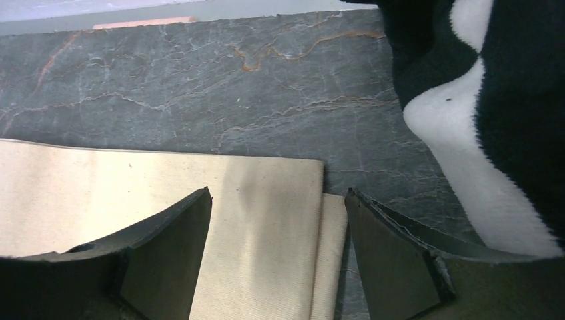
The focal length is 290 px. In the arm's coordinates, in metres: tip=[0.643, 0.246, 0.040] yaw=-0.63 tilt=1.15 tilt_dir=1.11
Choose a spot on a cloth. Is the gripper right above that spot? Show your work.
Cloth: at (77, 193)
Where the gripper would land: (291, 197)
Gap right in the image ≈ -0.177 m
Gap up in the image ≈ 0.010 m
Image right, in the arm's axes = (cos(yaw), sin(yaw)) = (cos(-0.63), sin(-0.63)) = (0.808, -0.589)
Image up, in the arm's axes = (-sin(yaw), cos(yaw)) = (0.589, 0.808)
Move = gap right · image right + gap up · image up = -0.177 · (0.808, -0.589) + 0.010 · (0.589, 0.808) = (-0.137, 0.112) m
Goal = tip + move = (0.643, 0.246) + (-0.137, 0.112) = (0.506, 0.358) m
Length of the move = √((-0.137)² + 0.112²) = 0.177 m
Lined up (within 0.02 m)? 0.177 ≥ 0.02, so no
